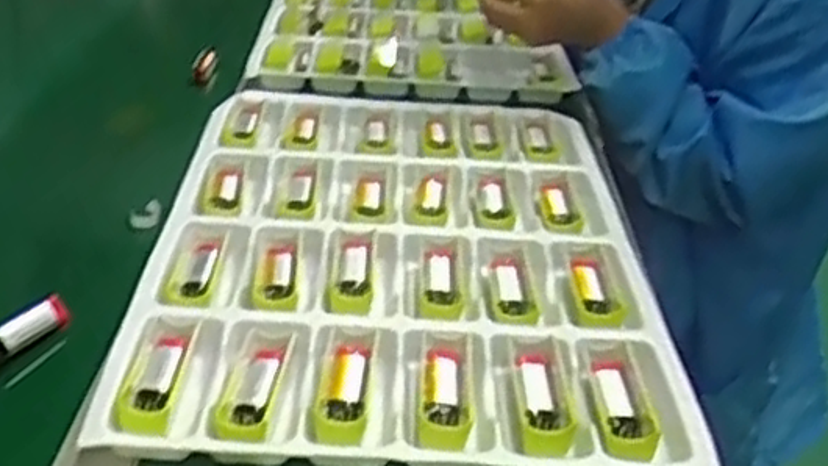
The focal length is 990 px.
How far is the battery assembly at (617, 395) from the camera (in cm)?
53.4
